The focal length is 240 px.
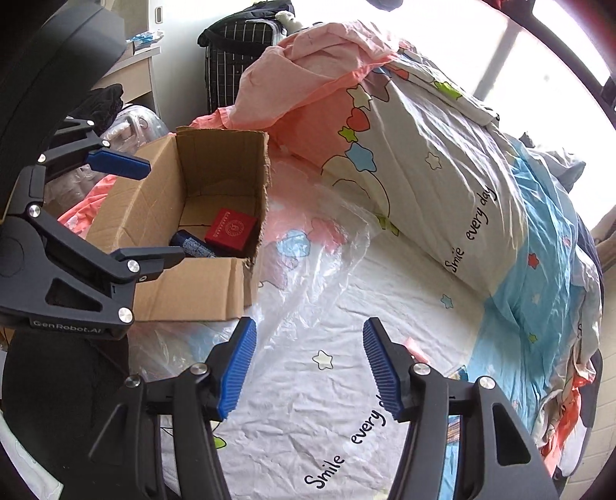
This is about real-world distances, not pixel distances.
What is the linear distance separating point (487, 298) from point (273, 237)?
1.601 feet

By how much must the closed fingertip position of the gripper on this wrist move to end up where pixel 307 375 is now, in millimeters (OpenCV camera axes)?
(-2, 129, 188)

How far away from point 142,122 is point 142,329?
0.514 meters

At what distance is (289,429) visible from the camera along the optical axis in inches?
10.77

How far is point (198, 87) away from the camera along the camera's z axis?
0.708 metres

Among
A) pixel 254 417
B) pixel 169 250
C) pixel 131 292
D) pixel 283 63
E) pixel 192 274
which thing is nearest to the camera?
pixel 131 292

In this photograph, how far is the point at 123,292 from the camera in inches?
3.28

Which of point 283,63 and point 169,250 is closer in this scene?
point 169,250

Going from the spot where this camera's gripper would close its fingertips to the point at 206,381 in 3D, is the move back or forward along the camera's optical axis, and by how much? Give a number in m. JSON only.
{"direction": "back", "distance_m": 0.058}

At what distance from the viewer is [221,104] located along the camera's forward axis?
0.766 meters

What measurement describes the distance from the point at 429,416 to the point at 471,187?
0.438 m

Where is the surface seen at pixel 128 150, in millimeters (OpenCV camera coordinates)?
(-464, -291, 425)

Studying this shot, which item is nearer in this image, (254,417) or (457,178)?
(254,417)

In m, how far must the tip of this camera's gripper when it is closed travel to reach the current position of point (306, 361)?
0.227

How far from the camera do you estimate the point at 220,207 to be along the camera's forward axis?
42.5 centimetres

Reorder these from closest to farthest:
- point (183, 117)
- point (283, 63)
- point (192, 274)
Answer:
point (192, 274) → point (283, 63) → point (183, 117)

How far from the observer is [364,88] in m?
0.337

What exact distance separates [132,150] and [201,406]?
657 mm

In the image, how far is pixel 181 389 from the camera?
0.209ft

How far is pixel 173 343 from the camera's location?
282mm

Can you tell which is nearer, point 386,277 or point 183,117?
point 386,277

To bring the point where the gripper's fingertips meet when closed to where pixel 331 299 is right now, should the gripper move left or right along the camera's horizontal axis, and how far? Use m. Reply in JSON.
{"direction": "right", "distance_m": 0.037}

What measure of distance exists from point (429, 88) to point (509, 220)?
31.3cm

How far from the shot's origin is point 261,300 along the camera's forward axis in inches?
14.25

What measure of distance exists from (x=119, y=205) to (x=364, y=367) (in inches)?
16.51

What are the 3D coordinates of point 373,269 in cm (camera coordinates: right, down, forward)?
(12.1, 1.2, 42.5)

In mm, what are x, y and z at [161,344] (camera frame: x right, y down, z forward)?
(-212, 117, 277)
